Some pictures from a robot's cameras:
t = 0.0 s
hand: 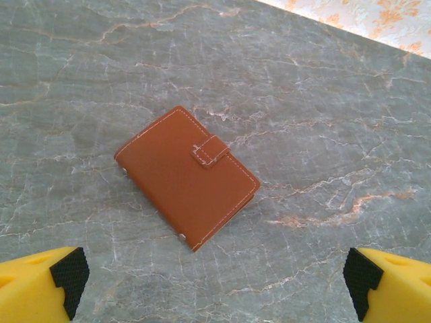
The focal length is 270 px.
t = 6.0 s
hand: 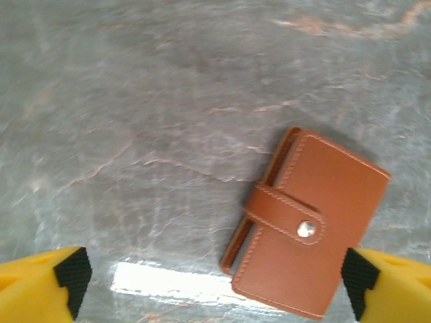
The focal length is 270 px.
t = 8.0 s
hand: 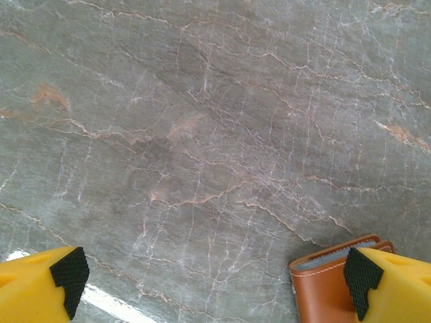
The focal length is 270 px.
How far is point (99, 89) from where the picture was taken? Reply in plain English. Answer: Close to 15.1 cm.
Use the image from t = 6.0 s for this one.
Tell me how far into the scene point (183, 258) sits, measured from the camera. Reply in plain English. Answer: Around 16.5 cm.
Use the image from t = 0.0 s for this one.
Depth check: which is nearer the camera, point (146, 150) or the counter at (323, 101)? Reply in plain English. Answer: Going with point (146, 150).
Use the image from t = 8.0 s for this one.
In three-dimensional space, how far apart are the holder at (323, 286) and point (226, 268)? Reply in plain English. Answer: That's roughly 6.2 cm.
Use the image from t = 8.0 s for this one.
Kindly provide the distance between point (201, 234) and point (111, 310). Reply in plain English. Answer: Best guess: 6.8 cm.
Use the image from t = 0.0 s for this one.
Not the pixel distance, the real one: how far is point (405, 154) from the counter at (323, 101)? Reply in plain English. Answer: 11.3 cm
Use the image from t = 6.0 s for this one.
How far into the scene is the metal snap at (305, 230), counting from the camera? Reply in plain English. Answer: Looks like 15.2 cm.
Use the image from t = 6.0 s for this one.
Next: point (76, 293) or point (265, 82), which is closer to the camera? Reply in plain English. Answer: Closer: point (76, 293)
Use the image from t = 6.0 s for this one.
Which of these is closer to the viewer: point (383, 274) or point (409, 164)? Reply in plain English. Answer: Point (383, 274) is nearer the lens.
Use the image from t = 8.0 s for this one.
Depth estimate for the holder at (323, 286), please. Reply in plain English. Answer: 16.7 cm or so.
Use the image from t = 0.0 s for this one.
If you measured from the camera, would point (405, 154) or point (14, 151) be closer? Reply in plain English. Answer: Point (14, 151) is closest.
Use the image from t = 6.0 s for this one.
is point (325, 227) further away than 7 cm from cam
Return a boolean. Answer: true
